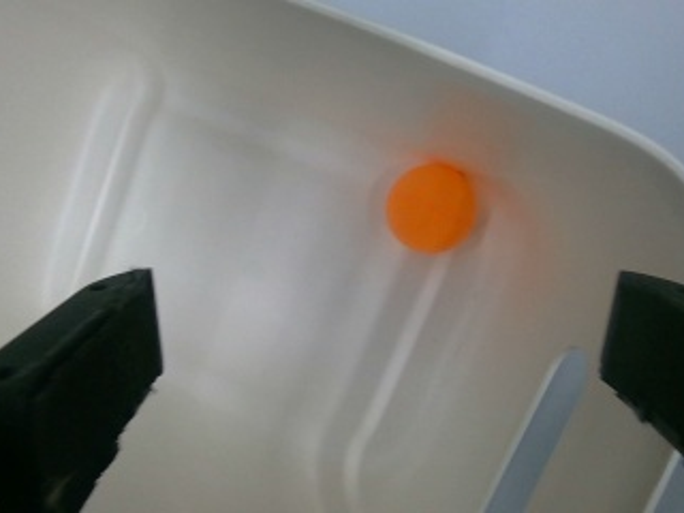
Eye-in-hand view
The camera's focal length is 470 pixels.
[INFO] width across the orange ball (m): 0.043
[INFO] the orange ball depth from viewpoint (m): 0.231
